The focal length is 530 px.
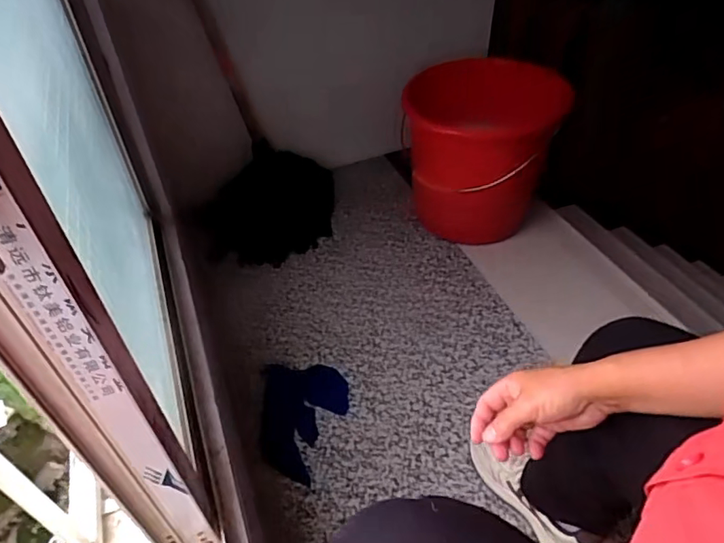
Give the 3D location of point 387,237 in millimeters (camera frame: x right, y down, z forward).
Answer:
(64, -92, 1410)

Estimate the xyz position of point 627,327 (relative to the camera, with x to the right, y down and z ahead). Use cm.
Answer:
(27.9, 5.9, 59.8)

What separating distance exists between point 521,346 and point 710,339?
2.332 ft

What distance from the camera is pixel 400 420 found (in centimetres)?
103.3

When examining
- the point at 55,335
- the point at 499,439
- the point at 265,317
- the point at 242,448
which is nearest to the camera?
the point at 55,335

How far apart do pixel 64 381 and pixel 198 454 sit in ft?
1.040

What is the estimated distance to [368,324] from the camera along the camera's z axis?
47.41 inches

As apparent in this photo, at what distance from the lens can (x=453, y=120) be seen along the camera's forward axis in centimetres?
129.0

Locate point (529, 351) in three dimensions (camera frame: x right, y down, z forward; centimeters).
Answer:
(34.1, 16.5, 114.5)

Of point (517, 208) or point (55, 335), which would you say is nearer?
point (55, 335)

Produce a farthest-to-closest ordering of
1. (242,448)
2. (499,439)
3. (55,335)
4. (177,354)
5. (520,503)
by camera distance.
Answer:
1. (242,448)
2. (520,503)
3. (177,354)
4. (499,439)
5. (55,335)

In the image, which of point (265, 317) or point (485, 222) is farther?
point (485, 222)

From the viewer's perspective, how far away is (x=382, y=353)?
114.9 centimetres

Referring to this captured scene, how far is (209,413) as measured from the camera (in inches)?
26.12

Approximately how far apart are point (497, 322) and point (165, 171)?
0.891 meters

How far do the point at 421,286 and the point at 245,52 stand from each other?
28.85 inches

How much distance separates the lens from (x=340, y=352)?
1150 mm

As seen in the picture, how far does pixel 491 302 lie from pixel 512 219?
236 millimetres

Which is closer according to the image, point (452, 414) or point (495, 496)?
point (495, 496)

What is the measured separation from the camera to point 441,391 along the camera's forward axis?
1.078 m

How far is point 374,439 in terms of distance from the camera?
1.005 meters

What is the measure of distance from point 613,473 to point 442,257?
2.519ft

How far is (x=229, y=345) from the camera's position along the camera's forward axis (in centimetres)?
113.0
